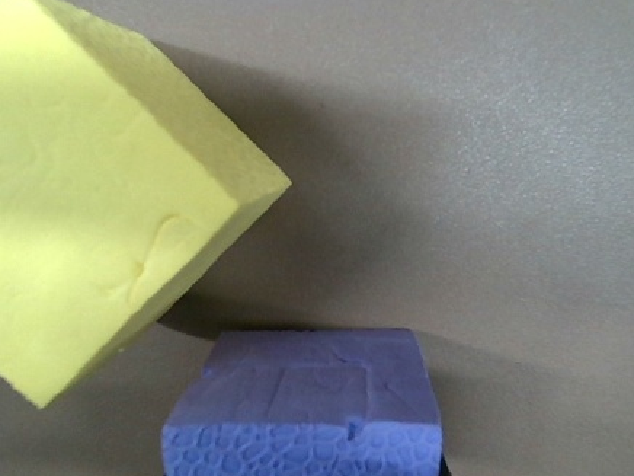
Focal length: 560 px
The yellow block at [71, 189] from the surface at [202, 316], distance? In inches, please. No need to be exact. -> About 3 inches.
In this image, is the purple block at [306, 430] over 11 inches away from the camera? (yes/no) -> No
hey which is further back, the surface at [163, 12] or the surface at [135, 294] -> The surface at [163, 12] lies farther out.
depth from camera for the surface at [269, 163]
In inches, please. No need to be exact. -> 6 inches from the camera.
